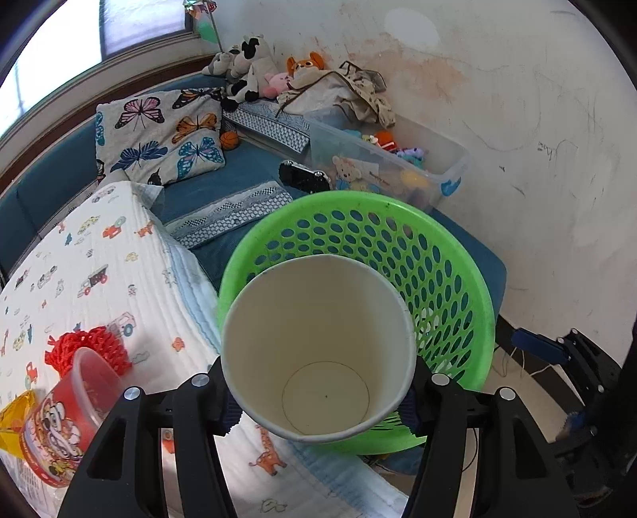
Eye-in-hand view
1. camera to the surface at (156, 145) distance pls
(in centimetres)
71.1 centimetres
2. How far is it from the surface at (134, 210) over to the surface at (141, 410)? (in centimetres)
32.0 centimetres
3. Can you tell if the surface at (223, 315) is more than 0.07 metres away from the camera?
Yep
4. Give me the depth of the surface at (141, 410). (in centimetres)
5.4 centimetres
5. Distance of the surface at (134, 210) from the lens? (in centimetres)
26.6 centimetres
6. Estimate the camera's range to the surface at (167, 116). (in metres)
0.702 metres
